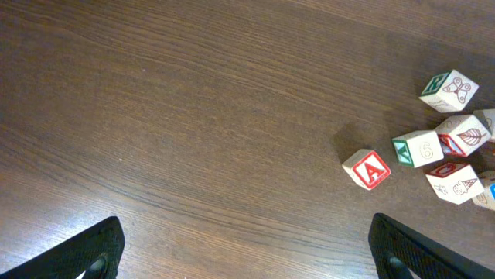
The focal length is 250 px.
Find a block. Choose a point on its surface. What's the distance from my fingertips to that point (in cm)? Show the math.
Where the fingertips would meet: pixel (245, 229), depth ≈ 9.5 cm
Block: pixel (449, 91), depth ≈ 24.7 cm
Forward = object depth − fingertip depth = 24.7 − 9.5 = 15.2 cm
Right of the fingertips ≈ 20.1 cm
Down from the fingertips ≈ -8.2 cm
Total distance = √(forward² + right² + down²) = √(15.2² + 20.1² + (-8.2)²) = 26.5 cm
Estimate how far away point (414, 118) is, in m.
0.279
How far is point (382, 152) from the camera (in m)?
0.281
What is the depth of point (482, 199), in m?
0.262
